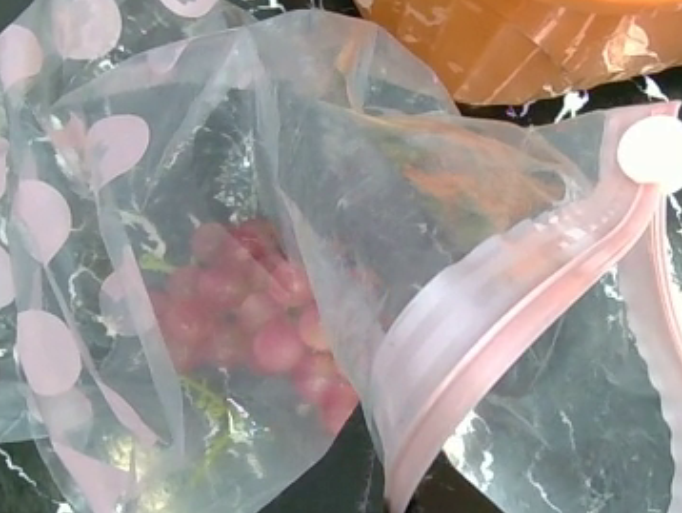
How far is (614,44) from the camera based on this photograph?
25.0cm

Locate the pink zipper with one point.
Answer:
[526,311]

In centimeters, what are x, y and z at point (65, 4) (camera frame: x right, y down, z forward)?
(-11.5, -10.5, 33.3)

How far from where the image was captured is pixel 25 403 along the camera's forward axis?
327 millimetres

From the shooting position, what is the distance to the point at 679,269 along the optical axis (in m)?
0.349

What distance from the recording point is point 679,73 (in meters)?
0.359

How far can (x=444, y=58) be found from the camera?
0.281 m

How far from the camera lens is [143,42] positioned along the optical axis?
0.328 metres

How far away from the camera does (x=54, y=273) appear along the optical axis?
12.44 inches

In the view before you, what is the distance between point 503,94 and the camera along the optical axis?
0.309m

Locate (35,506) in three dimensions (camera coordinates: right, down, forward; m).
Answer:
(-0.131, 0.108, 0.322)
